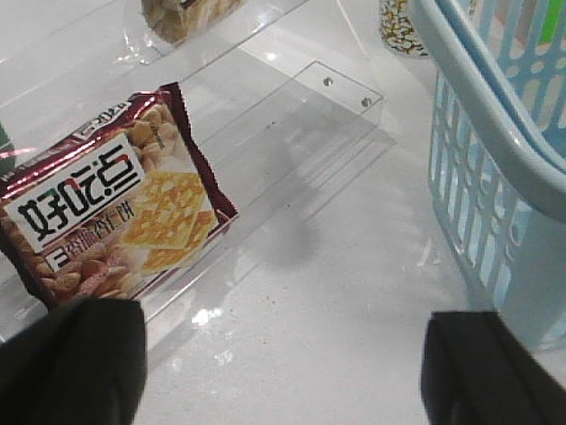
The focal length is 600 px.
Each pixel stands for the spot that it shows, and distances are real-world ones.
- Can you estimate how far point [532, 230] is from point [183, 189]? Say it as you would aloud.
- Twenty-two centimetres.
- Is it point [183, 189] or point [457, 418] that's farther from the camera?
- Point [183, 189].
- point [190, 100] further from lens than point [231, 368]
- Yes.
